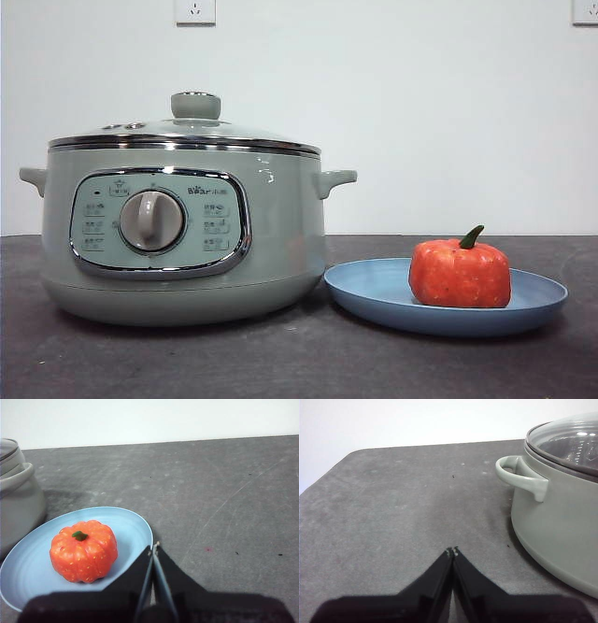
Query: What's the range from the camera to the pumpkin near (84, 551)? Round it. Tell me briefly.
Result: Approximately 9 inches.
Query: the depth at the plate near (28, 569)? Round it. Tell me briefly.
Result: Roughly 11 inches from the viewpoint.
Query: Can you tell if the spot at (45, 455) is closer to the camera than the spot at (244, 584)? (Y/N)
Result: N
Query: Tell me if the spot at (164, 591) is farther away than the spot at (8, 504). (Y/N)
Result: N
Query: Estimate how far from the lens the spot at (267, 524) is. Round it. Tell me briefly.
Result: Maybe 13 inches.
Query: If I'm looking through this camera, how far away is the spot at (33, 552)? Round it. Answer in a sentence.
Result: It's about 12 inches away.
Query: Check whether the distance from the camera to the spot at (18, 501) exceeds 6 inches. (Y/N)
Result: Y
